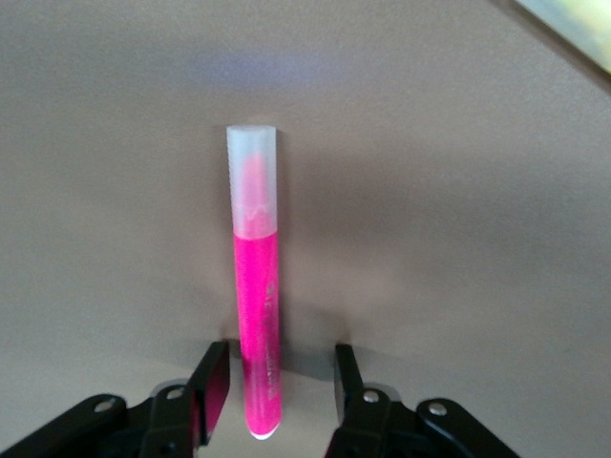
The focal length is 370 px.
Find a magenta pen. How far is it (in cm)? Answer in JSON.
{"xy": [251, 143], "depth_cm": 11.4}
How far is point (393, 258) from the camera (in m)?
0.133
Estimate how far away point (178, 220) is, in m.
0.134
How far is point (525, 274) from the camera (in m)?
0.132
